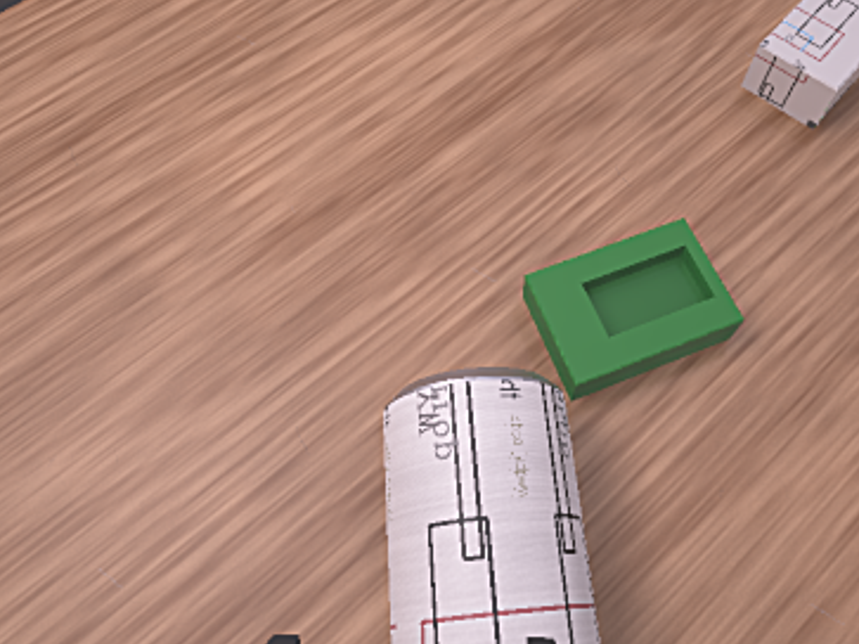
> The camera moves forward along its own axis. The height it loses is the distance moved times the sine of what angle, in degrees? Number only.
67
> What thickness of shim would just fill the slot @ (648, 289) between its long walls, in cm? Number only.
2.1
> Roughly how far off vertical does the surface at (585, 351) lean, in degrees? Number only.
90
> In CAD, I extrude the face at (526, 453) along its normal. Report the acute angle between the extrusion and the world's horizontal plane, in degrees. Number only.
63
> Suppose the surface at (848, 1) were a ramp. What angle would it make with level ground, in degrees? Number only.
0
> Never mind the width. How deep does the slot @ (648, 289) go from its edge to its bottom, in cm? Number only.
0.8
